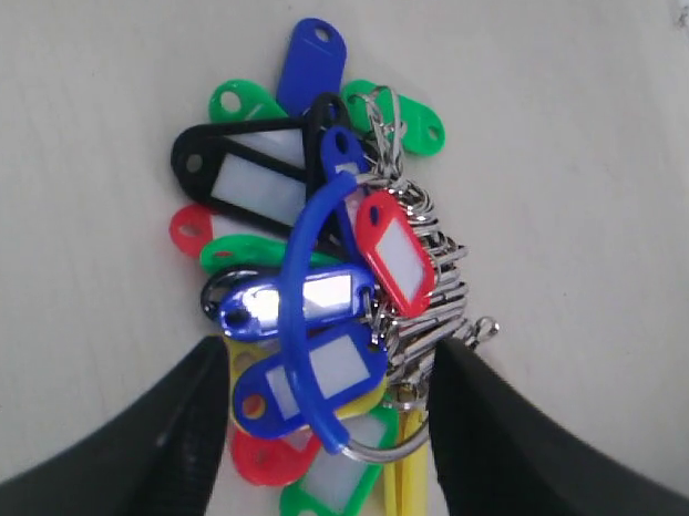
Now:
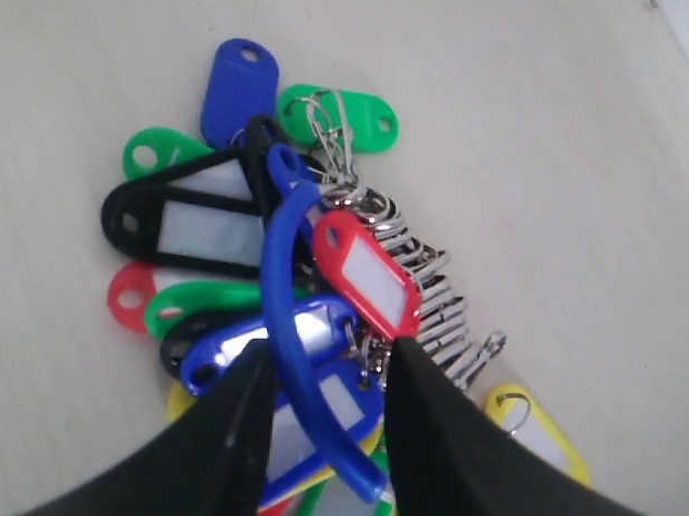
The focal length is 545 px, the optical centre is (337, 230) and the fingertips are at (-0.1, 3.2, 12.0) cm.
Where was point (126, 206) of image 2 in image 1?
[192, 149]
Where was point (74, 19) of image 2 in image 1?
out of view
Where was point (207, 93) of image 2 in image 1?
[284, 66]
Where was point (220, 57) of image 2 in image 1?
[297, 33]
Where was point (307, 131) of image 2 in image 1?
[364, 120]
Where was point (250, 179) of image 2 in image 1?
[306, 150]
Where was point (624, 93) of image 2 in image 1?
[642, 107]
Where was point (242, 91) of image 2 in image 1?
[313, 68]
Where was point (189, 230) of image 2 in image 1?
[243, 183]
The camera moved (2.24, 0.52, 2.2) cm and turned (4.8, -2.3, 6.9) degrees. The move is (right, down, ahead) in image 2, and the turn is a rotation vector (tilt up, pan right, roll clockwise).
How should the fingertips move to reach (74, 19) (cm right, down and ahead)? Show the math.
In image 1: out of view, so can't triangulate
Estimated depth ≈ 16.1 cm
Right of the camera = (x - centre x) × depth / focal length = (74 - 337) × 16.1 / 545 = -7.8 cm
Down from the camera = (y - centre y) × depth / focal length = (19 - 230) × 16.1 / 545 = -6.2 cm
From the fingertips = (right, down, depth) - fingertips = (-7.8, -6.2, 16.1) - (-0.1, 3.2, 12.0) = (-7.7, -9.4, 4.1) cm
Would the fingertips close on that exact spot? no
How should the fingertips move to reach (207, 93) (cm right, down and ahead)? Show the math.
In image 1: (284, 66)
Lens distortion: small
Without the rotation = (284, 66) rotated by (-4.8, 2.3, -6.9) degrees = (291, 121)
Parallax in x = 291 - 207 = 84 px
Pixels from centre = 291 - 337 = -46 px
Depth = (focal length × move right - pixels from centre × move ahead) / parallax = (545 × 2.24 - (-46) × 2.2) / 84 = (1220.8 - (-101.2)) / 84 = 1322 / 84 = 15.7 cm
Right of the camera = (x - centre x) × depth / focal length = (207 - 337) × 15.7 / 545 = -3.7 cm
Down from the camera = (y - centre y) × depth / focal length = (93 - 230) × 15.7 / 545 = -3.9 cm
From the fingertips = (right, down, depth) - fingertips = (-3.7, -3.9, 15.7) - (-0.1, 3.2, 12.0) = (-3.6, -7.1, 3.7) cm
Would the fingertips close on that exact spot? no
